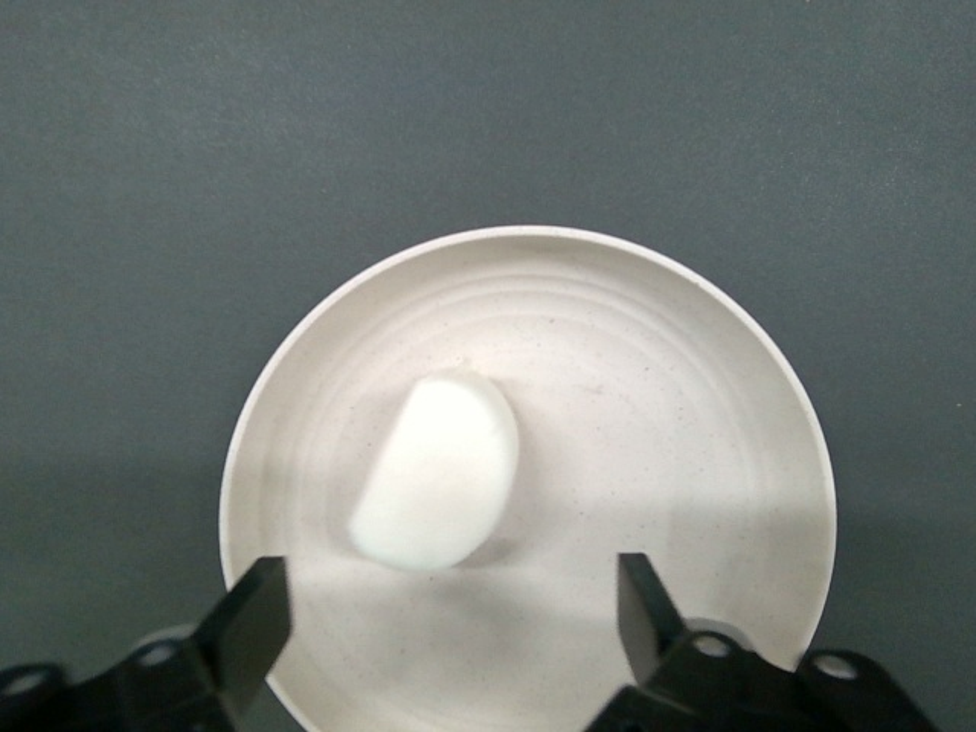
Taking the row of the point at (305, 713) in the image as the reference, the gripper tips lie above it.
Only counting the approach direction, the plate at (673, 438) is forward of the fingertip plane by 5 cm.
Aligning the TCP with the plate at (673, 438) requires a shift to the right.
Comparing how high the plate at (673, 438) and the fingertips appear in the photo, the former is higher.
